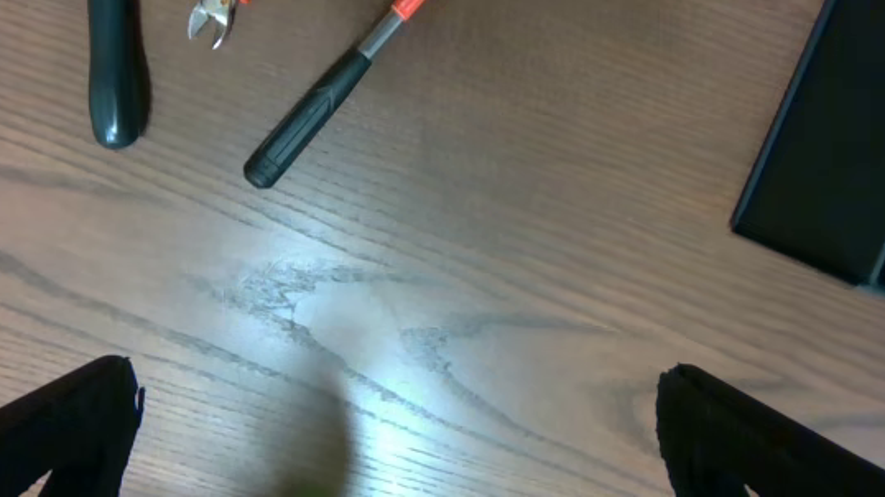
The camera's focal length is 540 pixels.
With respect to the gripper tips, the lateral displacement of the hammer at (288, 140) is 5.3 cm to the left.
The forward distance from the fingertips along the gripper's axis to the hammer at (288, 140) is 17.2 cm.
Centering the claw on the screwdriver at (117, 94) means moving it 12.8 cm to the left and 0.9 cm up.
Depth-wise, along the approach, the screwdriver at (117, 94) lies in front of the fingers by 16.8 cm.
